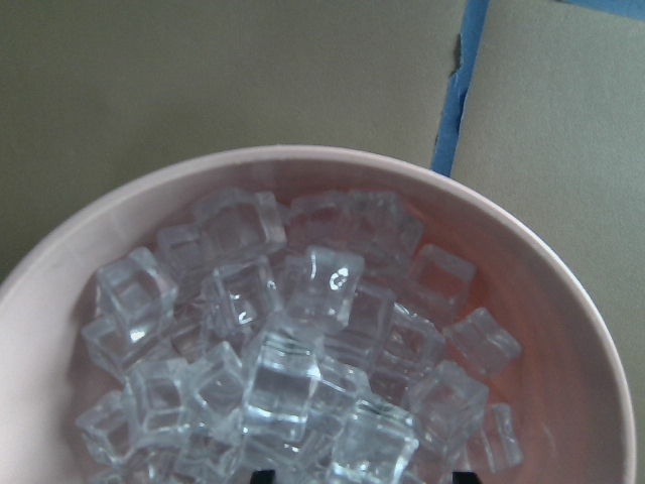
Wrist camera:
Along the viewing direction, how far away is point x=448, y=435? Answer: Point x=448, y=435 is at a depth of 17.0 centimeters.
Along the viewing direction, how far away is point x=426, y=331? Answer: Point x=426, y=331 is at a depth of 18.1 centimeters.
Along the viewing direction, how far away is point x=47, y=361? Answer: Point x=47, y=361 is at a depth of 16.2 centimeters.
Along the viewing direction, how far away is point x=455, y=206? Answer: Point x=455, y=206 is at a depth of 13.3 centimeters.
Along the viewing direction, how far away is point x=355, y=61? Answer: Point x=355, y=61 is at a depth of 21.3 centimeters.
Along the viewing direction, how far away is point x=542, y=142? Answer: Point x=542, y=142 is at a depth of 22.3 centimeters.
